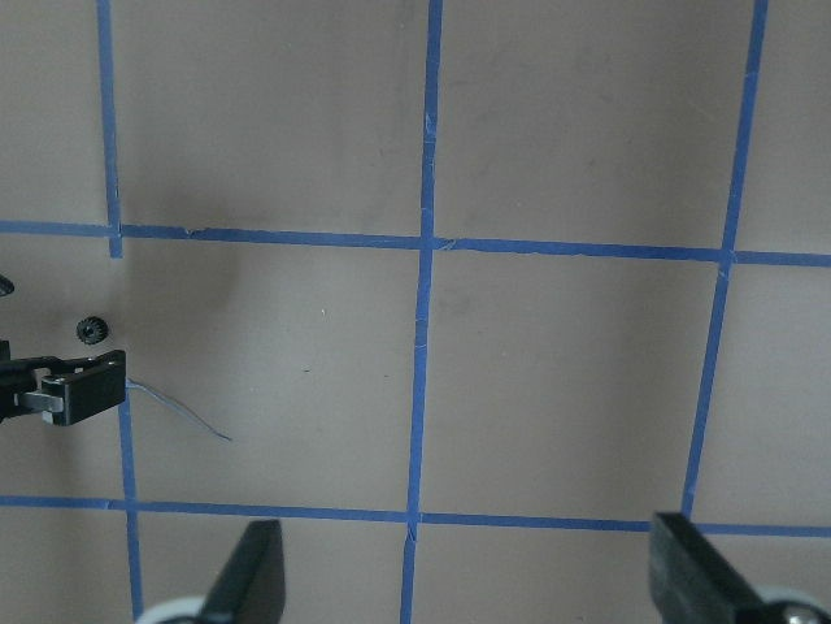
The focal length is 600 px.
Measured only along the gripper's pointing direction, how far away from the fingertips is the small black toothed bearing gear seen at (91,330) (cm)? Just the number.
33.0
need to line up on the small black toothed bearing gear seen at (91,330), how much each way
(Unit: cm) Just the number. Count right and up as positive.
-27.8, +0.6
